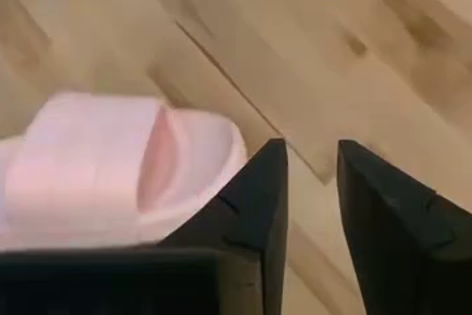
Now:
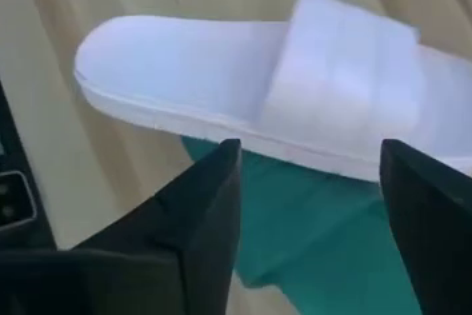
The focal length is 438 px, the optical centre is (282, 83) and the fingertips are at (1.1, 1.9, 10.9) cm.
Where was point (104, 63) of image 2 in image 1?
out of view
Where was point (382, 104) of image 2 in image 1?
[107, 177]
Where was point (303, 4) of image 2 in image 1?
[46, 111]
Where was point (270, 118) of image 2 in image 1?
[17, 217]
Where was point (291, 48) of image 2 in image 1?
[21, 156]
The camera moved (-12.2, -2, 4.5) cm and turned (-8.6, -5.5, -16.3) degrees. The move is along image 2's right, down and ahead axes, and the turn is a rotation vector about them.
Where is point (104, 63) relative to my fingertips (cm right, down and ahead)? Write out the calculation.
In image 1: out of view, so can't triangulate
Estimated depth ≈ 25.2 cm
Right of the camera = (x - centre x) · depth / focal length = (104 - 282) · 25.2 / 438 = -10.2 cm
Down from the camera = (y - centre y) · depth / focal length = (63 - 83) · 25.2 / 438 = -1.2 cm
From the fingertips = (right, down, depth) - fingertips = (-10.2, -1.2, 25.2) - (1.1, 1.9, 10.9) = (-11.3, -3.1, 14.3) cm
Would the fingertips close on that exact spot? no
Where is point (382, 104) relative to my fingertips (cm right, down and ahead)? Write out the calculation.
In image 1: (107, 177)
Lens distortion: small
Without the rotation = (107, 177) rotated by (8.6, 5.5, 16.3) degrees = (146, 64)
Disparity in x = 146 - 382 = -236 px
Pixels from centre = 146 - 282 = -136 px
Depth = (focal length · move right - pixels from centre · move ahead) / disparity = (438 · (-12.2) - (-136) · 4.5) / (-236) = (-5343.6 - (-612)) / (-236) = -4731.6 / (-236) = 20.0 cm
Right of the camera = (x - centre x) · depth / focal length = (382 - 282) · 20.0 / 438 = 4.6 cm
Down from the camera = (y - centre y) · depth / focal length = (104 - 83) · 20.0 / 438 = 1.0 cm
From the fingertips = (right, down, depth) - fingertips = (4.6, 1.0, 20.0) - (1.1, 1.9, 10.9) = (3.5, -0.9, 9.1) cm
Would the fingertips close on that exact spot? no
